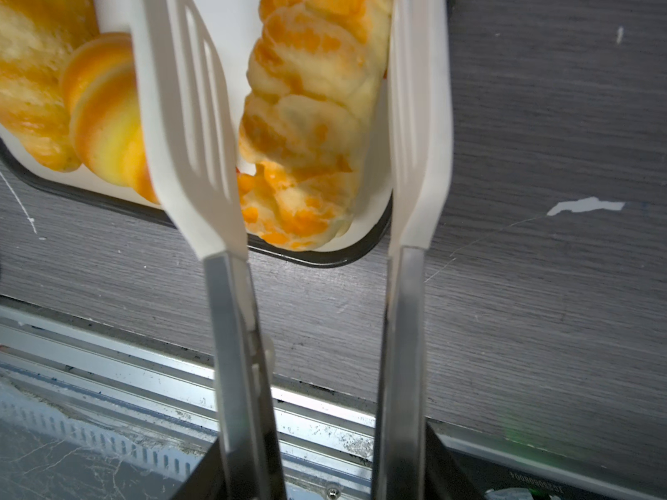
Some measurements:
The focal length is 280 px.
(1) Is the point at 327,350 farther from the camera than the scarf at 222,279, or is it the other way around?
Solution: Not found
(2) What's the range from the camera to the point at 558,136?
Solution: 5.6 inches
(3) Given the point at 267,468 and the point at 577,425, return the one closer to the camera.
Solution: The point at 267,468
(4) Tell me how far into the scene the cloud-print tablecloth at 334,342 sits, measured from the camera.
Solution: No cloud-print tablecloth in view
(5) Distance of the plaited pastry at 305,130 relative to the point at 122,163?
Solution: 3.7 inches
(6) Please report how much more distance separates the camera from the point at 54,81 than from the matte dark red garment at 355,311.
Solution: Matte dark red garment not found
